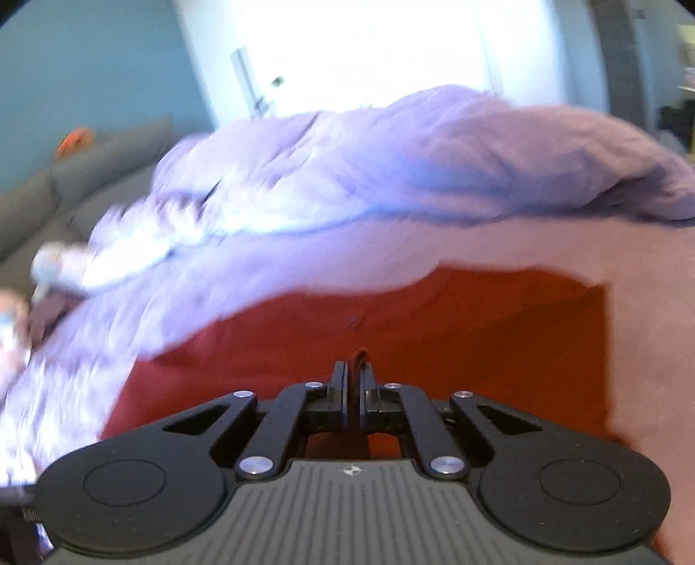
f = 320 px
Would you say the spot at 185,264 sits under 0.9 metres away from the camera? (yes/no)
yes

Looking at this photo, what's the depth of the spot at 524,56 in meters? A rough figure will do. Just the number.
1.3

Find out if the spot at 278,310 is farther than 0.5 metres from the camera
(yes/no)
no

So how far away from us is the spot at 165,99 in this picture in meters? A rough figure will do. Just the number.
1.6

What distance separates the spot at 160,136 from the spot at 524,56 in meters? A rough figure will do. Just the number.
2.1

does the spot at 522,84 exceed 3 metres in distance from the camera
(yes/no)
no

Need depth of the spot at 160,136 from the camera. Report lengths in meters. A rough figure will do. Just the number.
1.4

